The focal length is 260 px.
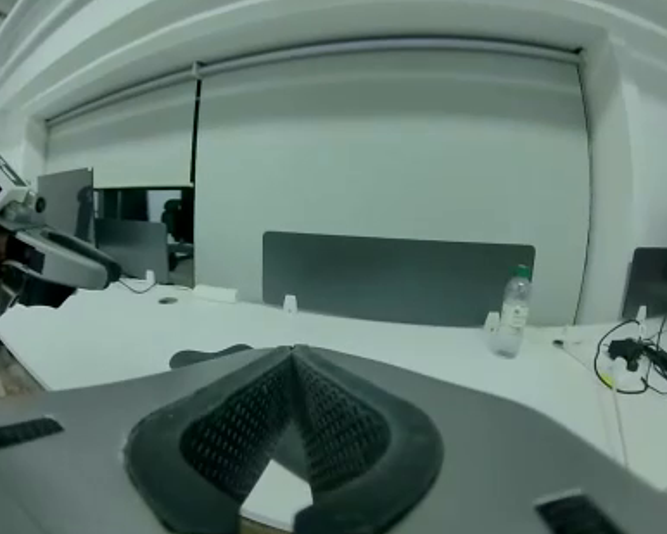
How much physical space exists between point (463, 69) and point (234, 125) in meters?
1.014

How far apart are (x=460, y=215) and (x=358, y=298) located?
51.7cm

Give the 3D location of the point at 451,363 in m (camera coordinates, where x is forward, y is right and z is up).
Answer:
(0.595, 0.275, -0.229)

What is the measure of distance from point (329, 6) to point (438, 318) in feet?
3.615

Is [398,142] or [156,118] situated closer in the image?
[398,142]

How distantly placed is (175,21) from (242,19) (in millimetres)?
421

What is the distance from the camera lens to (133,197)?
4.118ft

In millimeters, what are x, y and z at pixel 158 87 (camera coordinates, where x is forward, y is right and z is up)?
(1018, -955, 971)

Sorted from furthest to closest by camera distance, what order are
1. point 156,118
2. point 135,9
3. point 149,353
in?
point 156,118
point 135,9
point 149,353

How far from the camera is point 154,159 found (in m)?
1.122

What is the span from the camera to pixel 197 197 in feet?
3.676

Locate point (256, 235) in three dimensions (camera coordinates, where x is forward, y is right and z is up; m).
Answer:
(1.103, -0.336, 0.132)

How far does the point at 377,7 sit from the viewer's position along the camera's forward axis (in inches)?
25.51

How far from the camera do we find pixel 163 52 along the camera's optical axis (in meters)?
0.794

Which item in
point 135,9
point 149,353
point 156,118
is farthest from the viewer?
point 156,118

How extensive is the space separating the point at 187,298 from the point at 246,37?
1087mm

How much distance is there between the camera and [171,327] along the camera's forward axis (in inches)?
25.08

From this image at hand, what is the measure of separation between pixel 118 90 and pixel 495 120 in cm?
203.6

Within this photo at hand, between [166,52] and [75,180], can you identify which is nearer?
[75,180]

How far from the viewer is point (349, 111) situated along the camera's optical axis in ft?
3.025

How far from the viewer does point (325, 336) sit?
700 millimetres

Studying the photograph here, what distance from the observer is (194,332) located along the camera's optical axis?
2.074 ft

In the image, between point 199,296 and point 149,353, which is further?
point 199,296
